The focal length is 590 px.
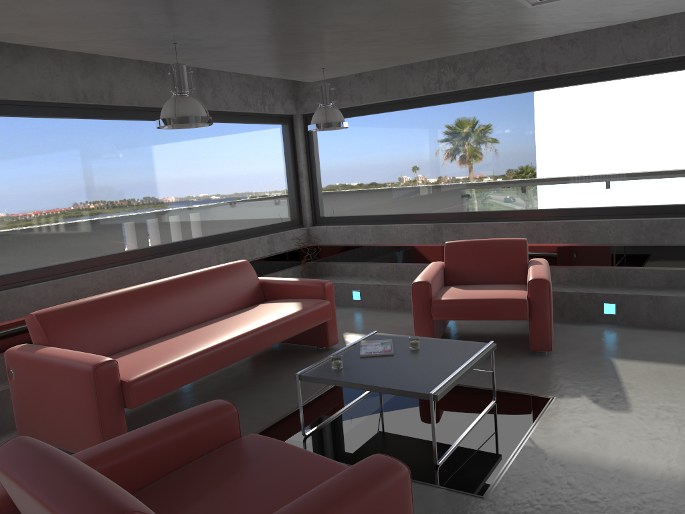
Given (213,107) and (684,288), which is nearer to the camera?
(684,288)

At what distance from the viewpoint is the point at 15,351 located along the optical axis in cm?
402

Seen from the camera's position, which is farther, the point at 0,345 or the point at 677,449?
the point at 0,345

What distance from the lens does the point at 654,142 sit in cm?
580

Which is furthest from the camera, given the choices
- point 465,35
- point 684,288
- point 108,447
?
point 684,288

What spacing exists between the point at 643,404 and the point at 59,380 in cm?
376

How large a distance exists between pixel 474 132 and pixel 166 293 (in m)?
3.87

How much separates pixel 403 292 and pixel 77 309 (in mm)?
3704

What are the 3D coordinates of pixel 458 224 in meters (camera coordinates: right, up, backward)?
(1.34, 0.37, -6.84)

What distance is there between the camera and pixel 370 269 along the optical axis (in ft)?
24.9

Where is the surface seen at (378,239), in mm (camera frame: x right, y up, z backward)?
(457, 222, -7444)

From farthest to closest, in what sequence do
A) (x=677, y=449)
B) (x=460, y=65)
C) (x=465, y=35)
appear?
1. (x=460, y=65)
2. (x=465, y=35)
3. (x=677, y=449)

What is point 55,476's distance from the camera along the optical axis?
1706 millimetres

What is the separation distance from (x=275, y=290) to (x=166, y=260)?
1175 mm

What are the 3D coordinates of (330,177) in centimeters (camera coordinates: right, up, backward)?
(-17, 106, -791)

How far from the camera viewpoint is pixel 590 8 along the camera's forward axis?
4088mm

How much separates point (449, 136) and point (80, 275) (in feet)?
13.9

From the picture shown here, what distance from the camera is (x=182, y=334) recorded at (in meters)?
4.72

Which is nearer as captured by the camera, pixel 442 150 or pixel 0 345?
pixel 0 345

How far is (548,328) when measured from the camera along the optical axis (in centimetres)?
495

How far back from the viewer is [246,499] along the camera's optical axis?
2.20m

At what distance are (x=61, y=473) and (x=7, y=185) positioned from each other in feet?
12.6

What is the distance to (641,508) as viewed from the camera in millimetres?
2782
